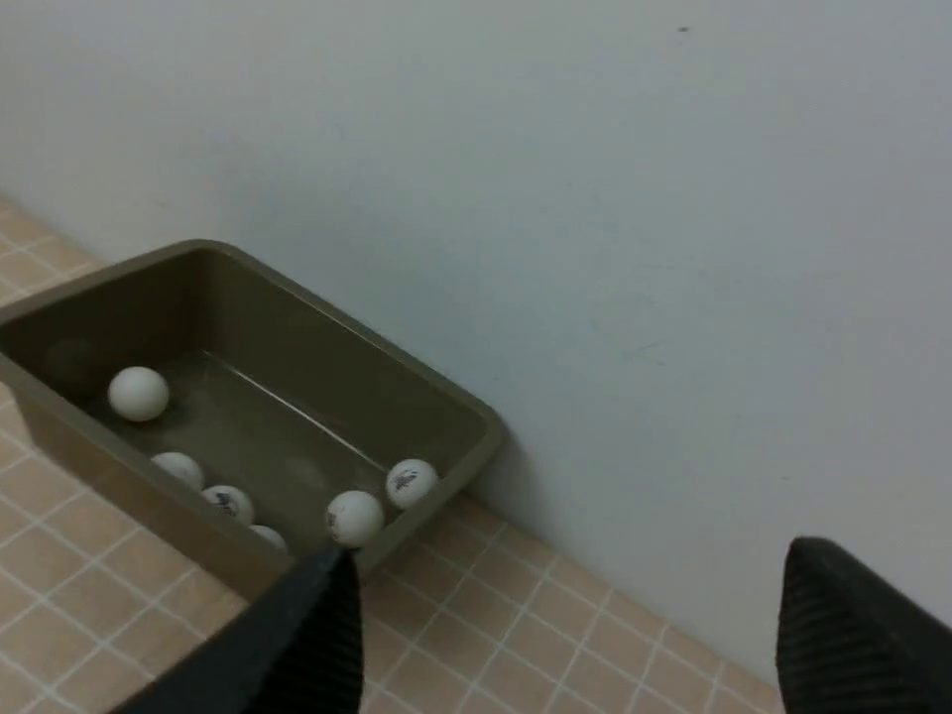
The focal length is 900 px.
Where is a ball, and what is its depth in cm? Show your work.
Location: (138, 385)
Opposite edges: (138, 367), (138, 420)
Size in pixels = 420 - 367 = 53 px
Real size ≈ 3.9 cm
Depth = focal length * real size / size in pixels = 900 * 3.9 / 53 = 66.2 cm
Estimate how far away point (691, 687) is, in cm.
64.6
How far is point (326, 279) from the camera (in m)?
0.707
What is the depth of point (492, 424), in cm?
66.4
